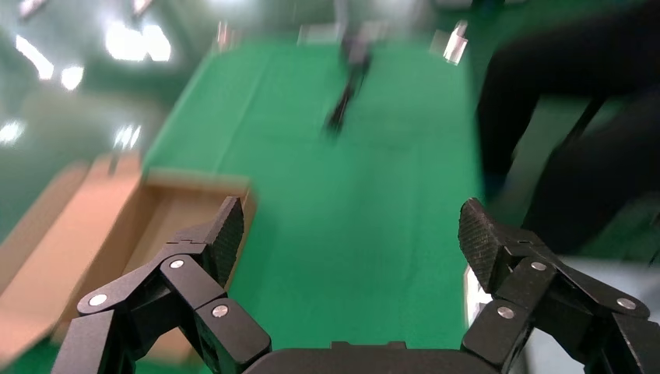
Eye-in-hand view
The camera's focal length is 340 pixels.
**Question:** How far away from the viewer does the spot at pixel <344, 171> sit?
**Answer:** 54.7 centimetres

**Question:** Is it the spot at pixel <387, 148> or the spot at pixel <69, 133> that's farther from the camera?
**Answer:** the spot at pixel <69, 133>

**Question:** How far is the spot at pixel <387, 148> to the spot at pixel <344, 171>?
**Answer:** 8.5 centimetres

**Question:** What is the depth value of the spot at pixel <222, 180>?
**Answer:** 56.2 centimetres

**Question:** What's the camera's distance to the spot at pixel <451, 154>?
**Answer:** 54.4 centimetres

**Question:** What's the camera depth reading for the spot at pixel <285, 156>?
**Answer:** 57.8 centimetres

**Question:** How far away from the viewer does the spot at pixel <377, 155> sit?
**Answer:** 55.8 centimetres

